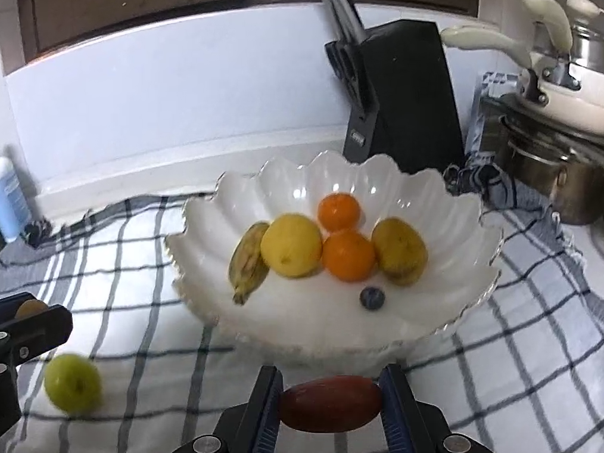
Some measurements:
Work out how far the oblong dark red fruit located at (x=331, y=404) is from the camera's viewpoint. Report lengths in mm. ~109 mm
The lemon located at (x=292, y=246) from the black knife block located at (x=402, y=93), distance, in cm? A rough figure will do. ~24 cm
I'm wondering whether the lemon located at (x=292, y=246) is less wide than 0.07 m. Yes
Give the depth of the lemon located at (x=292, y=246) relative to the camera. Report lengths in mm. ~310 mm
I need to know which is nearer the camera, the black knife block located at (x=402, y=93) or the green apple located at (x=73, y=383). The green apple
